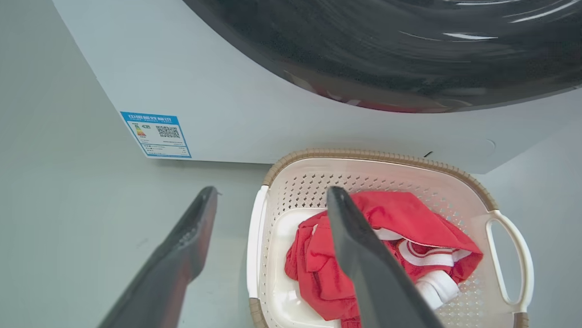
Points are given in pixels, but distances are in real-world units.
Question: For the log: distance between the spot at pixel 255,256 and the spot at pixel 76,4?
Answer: about 10.7 inches

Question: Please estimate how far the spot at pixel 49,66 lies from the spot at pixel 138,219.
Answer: about 15.9 inches

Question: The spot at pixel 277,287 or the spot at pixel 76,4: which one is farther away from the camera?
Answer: the spot at pixel 277,287

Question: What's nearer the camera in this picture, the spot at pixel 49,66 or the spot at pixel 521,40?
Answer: the spot at pixel 521,40

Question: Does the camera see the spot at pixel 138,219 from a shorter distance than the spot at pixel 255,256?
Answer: no

